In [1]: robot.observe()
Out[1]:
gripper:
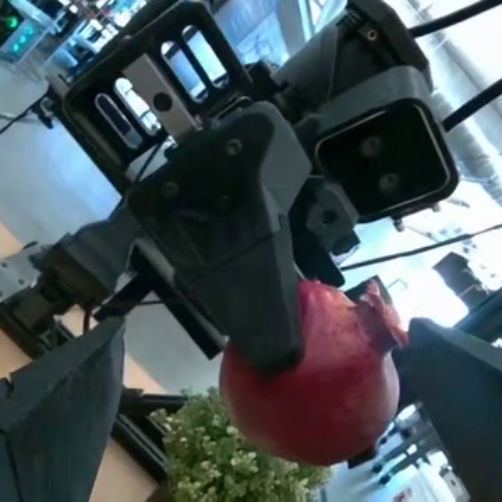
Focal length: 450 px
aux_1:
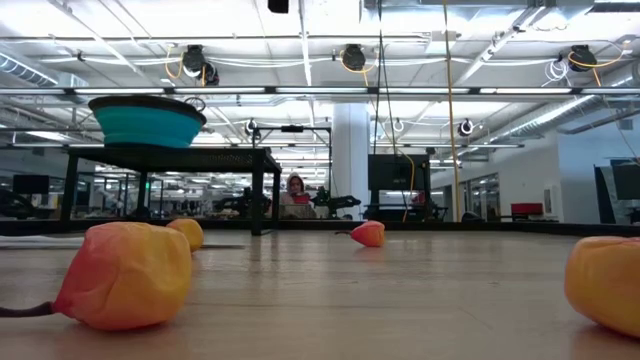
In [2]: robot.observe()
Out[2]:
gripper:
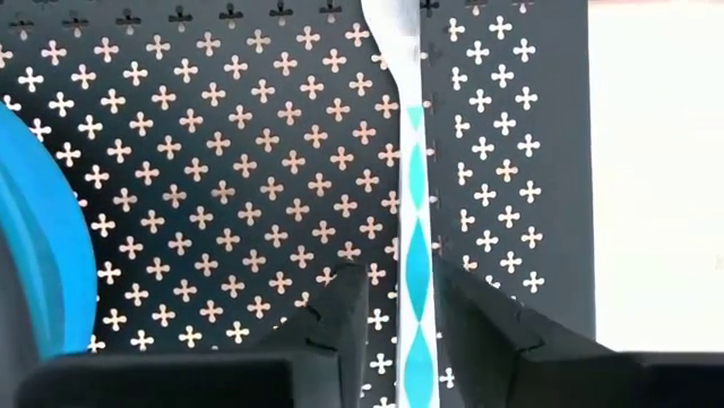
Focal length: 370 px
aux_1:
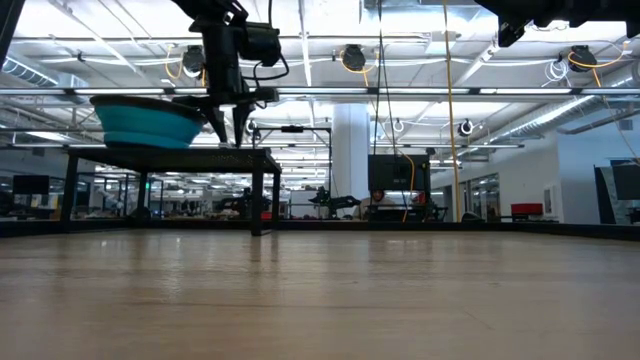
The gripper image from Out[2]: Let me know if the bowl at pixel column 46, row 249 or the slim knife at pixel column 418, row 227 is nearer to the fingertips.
Should be the slim knife.
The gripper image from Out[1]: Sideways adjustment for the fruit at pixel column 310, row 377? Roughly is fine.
It's 11 mm right.
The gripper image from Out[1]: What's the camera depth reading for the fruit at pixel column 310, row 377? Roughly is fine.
Close to 107 mm.
